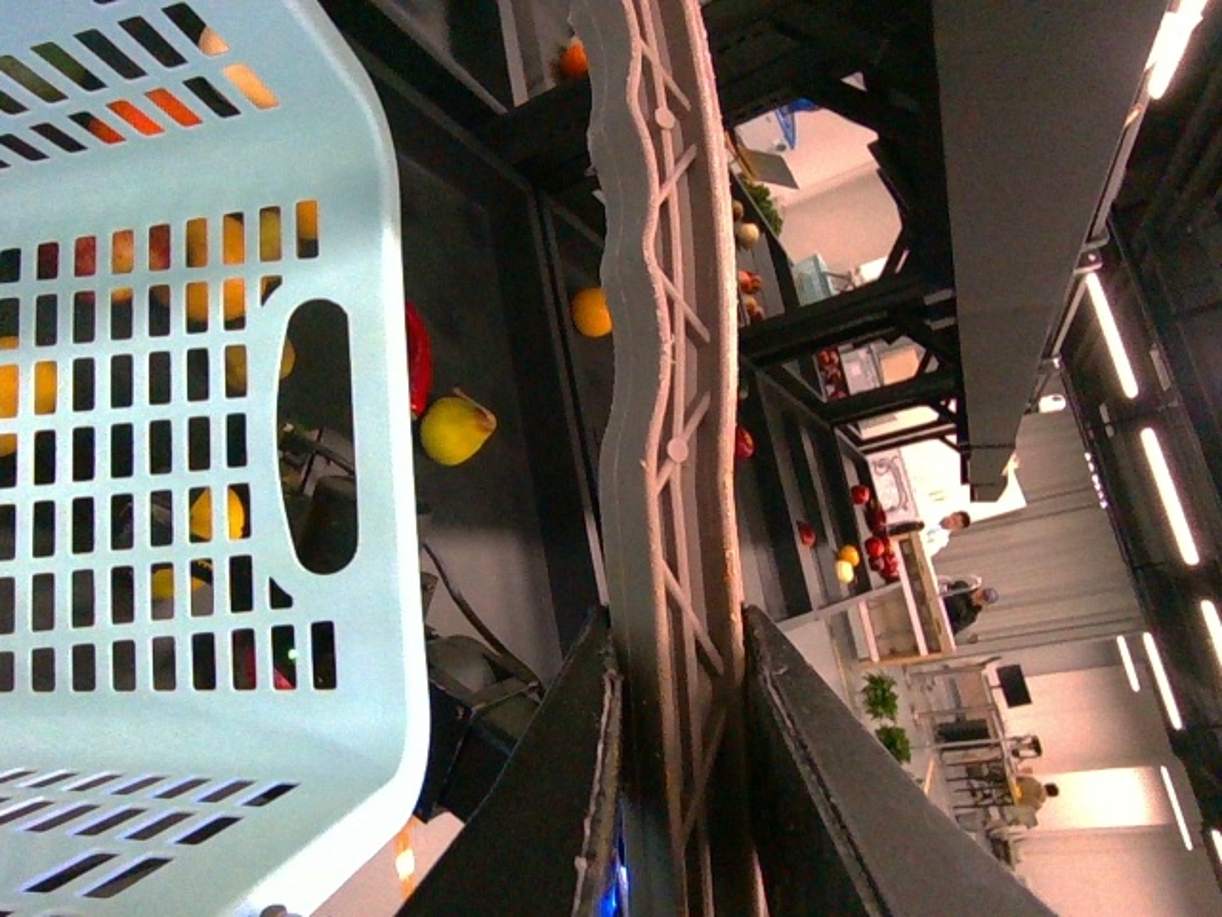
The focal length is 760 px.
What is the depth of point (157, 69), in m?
0.24
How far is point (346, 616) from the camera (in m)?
0.28
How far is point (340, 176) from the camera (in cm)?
28.2
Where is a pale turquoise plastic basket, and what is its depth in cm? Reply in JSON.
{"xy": [176, 788], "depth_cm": 25.1}
